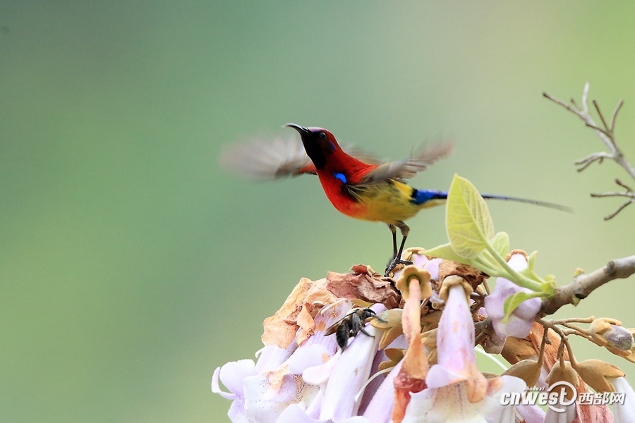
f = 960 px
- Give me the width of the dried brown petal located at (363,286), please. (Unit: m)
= 0.017
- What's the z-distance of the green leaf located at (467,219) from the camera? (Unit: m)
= 0.439
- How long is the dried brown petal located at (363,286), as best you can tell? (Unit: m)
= 0.038
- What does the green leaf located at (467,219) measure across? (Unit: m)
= 0.021
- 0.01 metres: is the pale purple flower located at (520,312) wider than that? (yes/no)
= yes
